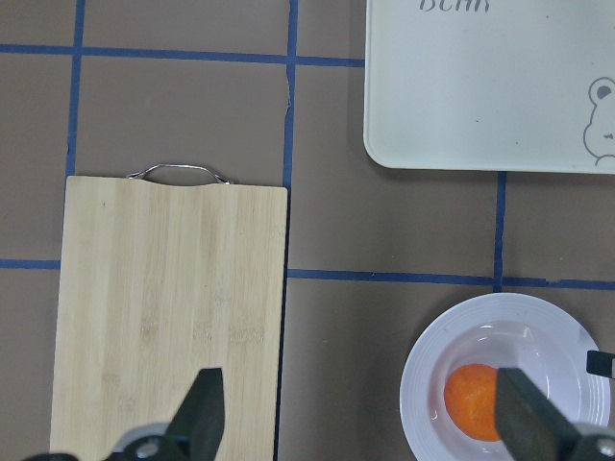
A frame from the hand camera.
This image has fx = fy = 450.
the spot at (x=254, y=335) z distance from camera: 48.2 cm.
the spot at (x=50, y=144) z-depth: 49.7 cm.
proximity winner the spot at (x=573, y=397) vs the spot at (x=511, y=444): The spot at (x=511, y=444).
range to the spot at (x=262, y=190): 48.6 cm.
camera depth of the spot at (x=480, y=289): 49.9 cm.
